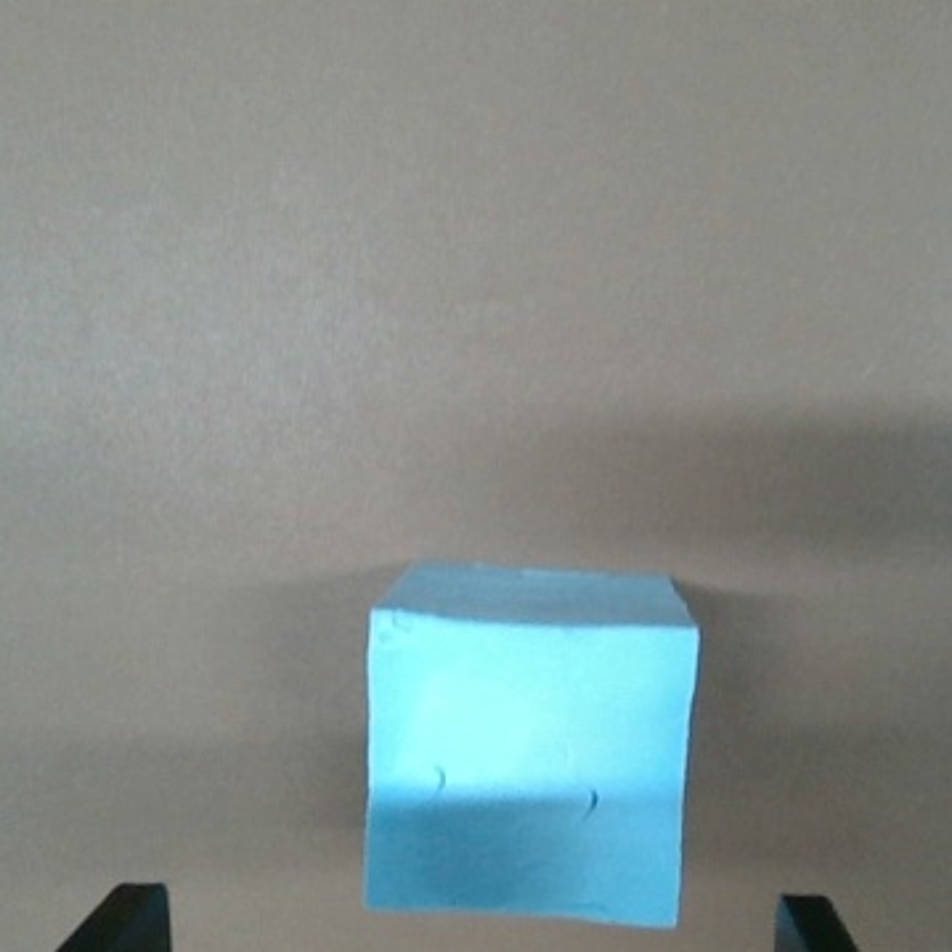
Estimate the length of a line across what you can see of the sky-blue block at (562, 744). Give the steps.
True span ≈ 5.7 cm
Edge pixels: (371, 732), (685, 753)
Span in pixels = √((685 − 371)² + (753 − 732)²) = 315 px
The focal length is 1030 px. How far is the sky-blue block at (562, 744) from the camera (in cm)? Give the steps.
Depth = focal length × true span / span in pixels = 1030 × 5.7 / 315 = 18.6 cm
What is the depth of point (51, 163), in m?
0.231
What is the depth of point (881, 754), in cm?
24.6
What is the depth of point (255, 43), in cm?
22.7
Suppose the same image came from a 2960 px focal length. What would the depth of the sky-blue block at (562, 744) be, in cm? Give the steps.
Depth = focal length × true span / span in pixels = 2960 × 5.7 / 315 = 53.6 cm
